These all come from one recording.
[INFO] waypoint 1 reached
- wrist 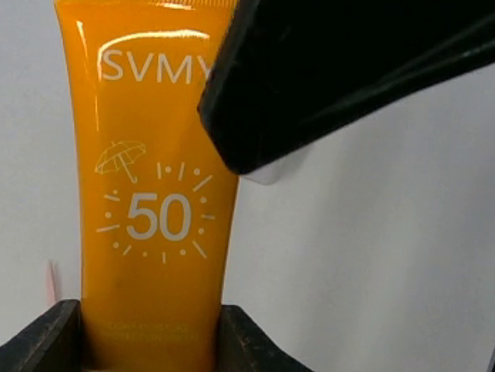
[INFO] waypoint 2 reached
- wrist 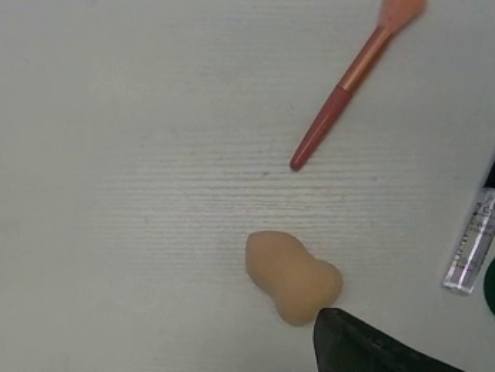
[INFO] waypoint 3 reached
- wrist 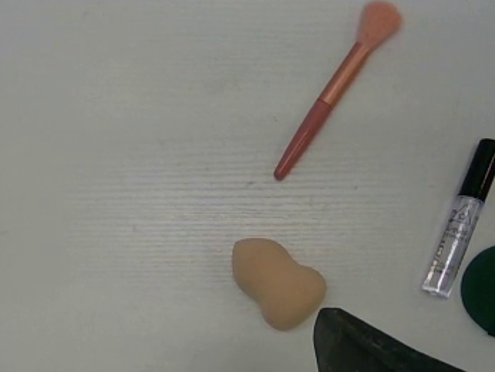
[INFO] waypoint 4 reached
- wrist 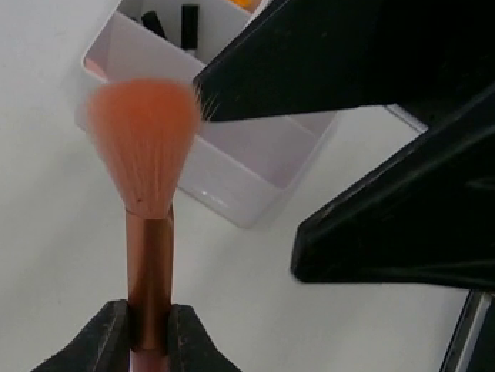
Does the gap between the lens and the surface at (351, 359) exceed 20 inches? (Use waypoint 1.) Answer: Nope
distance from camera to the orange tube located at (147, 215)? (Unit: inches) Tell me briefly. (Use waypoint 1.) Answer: Approximately 4.5 inches.
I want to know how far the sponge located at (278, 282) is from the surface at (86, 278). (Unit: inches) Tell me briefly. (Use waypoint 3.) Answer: roughly 4.7 inches
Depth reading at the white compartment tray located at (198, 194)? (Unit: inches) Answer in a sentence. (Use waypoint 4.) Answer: I'd say 18.7 inches.
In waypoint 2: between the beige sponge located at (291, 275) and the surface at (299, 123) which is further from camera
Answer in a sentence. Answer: It would be the surface at (299, 123).
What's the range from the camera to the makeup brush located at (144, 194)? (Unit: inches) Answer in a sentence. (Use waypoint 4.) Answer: It's roughly 4.3 inches from the lens.
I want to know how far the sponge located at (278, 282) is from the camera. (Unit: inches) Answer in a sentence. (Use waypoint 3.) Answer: The camera is 11.6 inches from the sponge located at (278, 282).
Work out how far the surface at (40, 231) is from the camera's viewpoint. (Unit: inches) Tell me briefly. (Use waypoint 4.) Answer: Approximately 16.2 inches.
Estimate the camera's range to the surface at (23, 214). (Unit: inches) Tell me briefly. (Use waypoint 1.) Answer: Roughly 18.4 inches.
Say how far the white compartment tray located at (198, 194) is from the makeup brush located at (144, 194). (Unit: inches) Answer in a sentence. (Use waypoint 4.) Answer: It comes to 14.4 inches.
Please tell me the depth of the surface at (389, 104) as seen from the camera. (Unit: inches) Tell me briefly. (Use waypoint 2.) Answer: 12.9 inches.
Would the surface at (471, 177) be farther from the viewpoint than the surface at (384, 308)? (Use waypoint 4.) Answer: Nope
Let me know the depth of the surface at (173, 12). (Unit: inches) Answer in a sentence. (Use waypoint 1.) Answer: I'd estimate 4.4 inches.
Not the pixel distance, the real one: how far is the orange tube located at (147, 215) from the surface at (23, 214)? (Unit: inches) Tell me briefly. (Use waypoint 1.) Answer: Just about 15.5 inches.
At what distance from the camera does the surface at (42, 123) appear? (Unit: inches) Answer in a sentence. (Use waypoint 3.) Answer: It's roughly 13.7 inches from the lens.
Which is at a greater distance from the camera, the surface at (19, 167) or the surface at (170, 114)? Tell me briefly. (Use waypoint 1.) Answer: Looks like the surface at (19, 167).
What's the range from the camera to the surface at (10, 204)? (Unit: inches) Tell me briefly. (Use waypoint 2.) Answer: Close to 13.2 inches.
